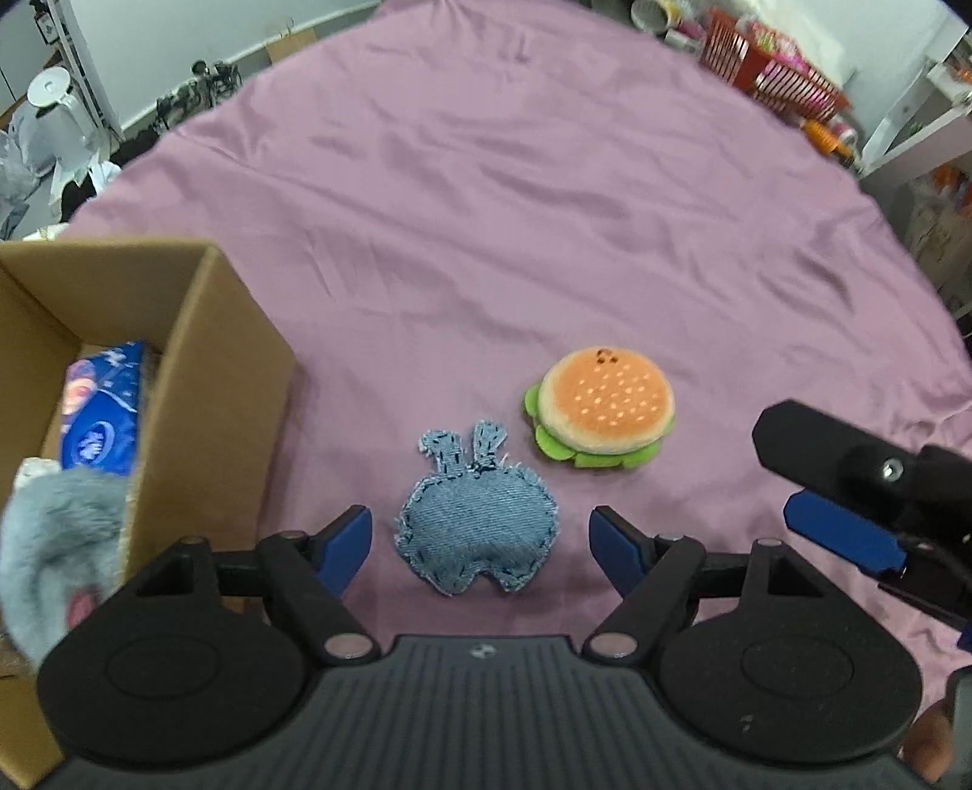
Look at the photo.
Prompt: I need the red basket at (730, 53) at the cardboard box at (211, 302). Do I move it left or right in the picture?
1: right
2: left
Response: 2

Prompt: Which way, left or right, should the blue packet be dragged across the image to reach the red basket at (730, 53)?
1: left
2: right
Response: 2

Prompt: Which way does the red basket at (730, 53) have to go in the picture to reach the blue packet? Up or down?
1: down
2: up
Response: 1

